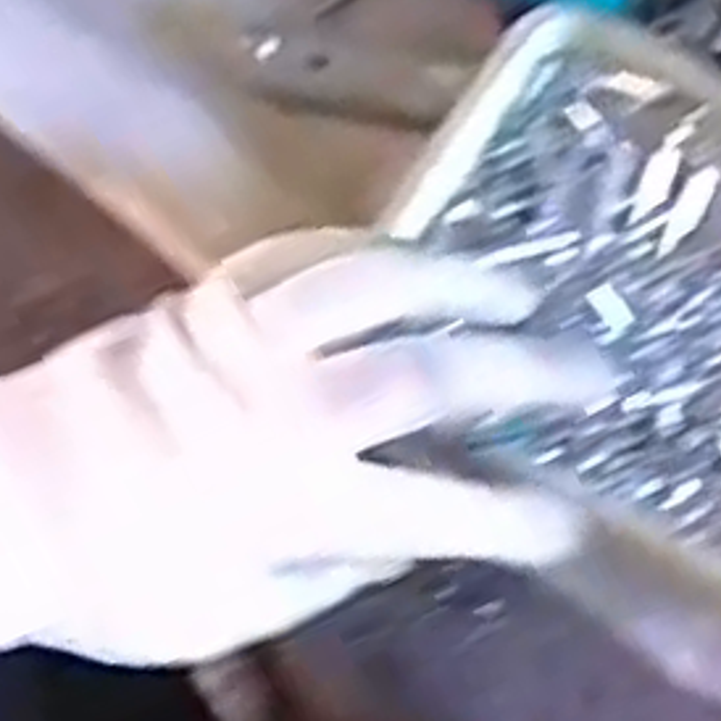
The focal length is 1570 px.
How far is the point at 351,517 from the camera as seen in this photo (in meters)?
0.368

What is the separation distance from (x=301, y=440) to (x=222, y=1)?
20.0cm

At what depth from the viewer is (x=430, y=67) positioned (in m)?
0.481

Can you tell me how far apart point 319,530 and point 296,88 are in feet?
0.550

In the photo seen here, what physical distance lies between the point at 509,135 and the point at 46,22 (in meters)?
0.156

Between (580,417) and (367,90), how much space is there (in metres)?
0.128

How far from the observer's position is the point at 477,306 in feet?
1.237

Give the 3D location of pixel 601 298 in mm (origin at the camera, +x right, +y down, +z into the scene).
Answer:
(66, -17, 424)

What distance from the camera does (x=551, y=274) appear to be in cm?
42.4

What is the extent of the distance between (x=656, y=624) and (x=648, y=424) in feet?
0.175

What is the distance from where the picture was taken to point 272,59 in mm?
483

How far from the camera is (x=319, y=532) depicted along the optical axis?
367mm

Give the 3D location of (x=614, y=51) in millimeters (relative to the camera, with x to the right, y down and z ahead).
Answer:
(75, -91, 459)

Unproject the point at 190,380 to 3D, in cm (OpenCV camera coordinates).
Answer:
(-3.9, 0.5, 36.7)

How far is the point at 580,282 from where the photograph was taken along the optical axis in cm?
42.4

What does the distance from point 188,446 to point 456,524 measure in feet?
0.217

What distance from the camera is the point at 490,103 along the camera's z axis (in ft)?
1.484

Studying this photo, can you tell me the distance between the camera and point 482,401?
0.370 metres
